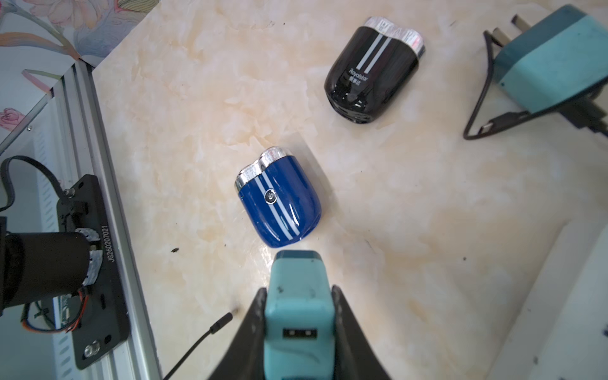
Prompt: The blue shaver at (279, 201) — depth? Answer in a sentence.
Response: It's roughly 6.2 inches from the lens.

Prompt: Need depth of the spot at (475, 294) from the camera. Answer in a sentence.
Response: Its depth is about 5.3 inches.

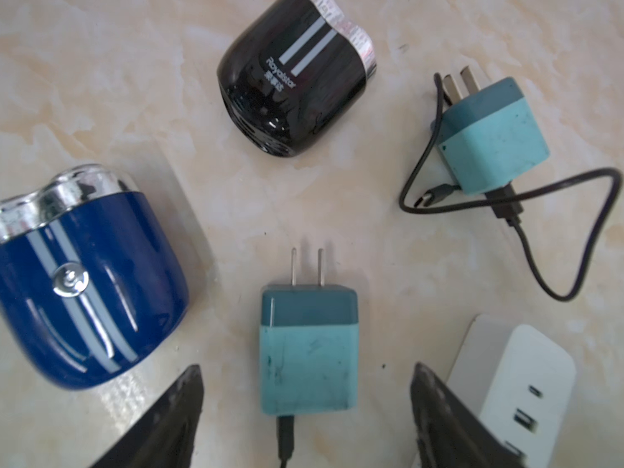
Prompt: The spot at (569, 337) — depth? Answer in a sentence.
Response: It's roughly 6.7 inches from the lens.

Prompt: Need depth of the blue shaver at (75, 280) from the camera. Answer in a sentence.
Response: Its depth is about 3.6 inches.

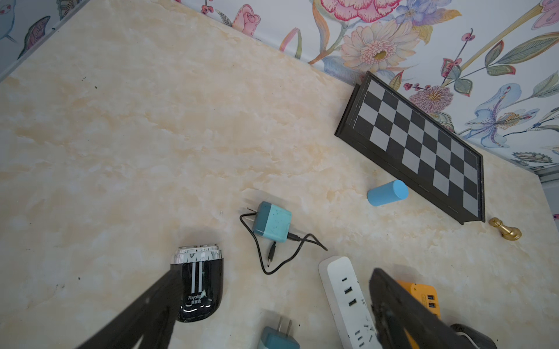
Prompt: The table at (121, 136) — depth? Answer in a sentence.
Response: It's roughly 10.5 inches from the lens.

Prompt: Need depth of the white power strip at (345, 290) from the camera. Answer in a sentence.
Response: Its depth is about 10.1 inches.

